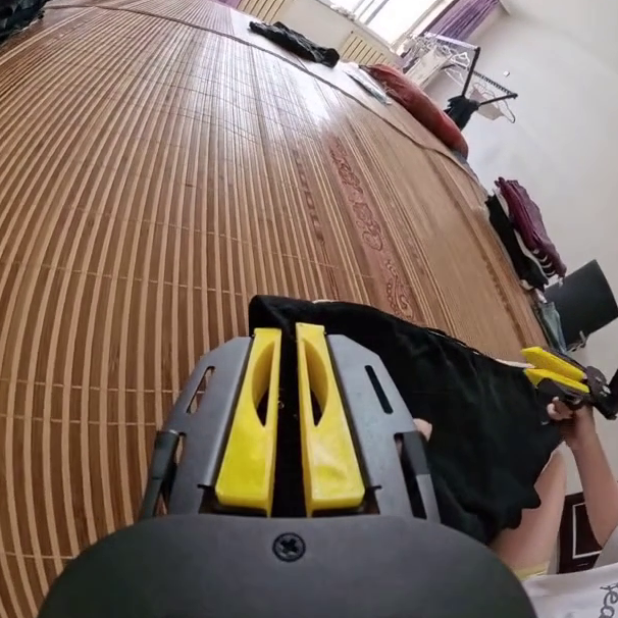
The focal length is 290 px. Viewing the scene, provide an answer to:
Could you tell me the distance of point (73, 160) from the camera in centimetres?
24.8

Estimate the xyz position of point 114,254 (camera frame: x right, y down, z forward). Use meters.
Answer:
(-0.188, -0.056, 0.240)

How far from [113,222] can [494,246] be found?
1376 mm

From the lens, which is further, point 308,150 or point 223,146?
point 308,150

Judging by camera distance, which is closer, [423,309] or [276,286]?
[276,286]

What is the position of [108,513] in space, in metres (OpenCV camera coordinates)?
(-0.144, 0.147, 0.143)

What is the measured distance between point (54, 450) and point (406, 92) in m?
2.358

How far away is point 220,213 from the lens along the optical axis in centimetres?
34.5

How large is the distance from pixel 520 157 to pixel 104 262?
16.328ft

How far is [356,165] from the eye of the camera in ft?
2.232

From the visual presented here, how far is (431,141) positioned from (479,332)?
1.441 metres

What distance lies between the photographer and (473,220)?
1146 millimetres

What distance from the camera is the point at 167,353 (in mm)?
232

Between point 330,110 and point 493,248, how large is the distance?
0.867 meters

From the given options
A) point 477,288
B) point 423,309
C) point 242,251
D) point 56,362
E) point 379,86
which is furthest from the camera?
point 379,86

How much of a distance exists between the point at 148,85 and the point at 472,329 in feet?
2.848

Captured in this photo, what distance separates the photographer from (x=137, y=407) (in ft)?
0.642

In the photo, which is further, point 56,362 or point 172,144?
point 172,144

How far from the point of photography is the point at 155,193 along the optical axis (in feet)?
0.987

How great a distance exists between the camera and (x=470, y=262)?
86.8 centimetres

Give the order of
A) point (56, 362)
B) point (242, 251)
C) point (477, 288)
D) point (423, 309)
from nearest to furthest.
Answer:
point (56, 362) → point (242, 251) → point (423, 309) → point (477, 288)

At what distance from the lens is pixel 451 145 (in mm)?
1896

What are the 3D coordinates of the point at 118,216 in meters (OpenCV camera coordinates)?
(-0.201, -0.102, 0.259)
